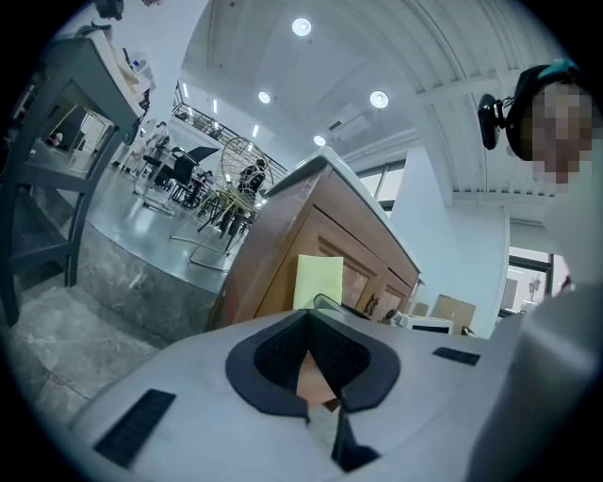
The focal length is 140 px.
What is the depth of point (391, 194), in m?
3.60
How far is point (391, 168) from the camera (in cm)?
398.9
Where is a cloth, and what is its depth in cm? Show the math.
Location: (318, 273)
Opposite edges: (296, 282), (342, 284)
Size in the image = √((342 - 296)² + (284 - 282)²) = 46 px
True size ≈ 7.2 cm
Distance = focal length · true size / size in the image = 140 · 7.2 / 46 = 21.9 cm
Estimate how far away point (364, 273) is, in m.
0.29
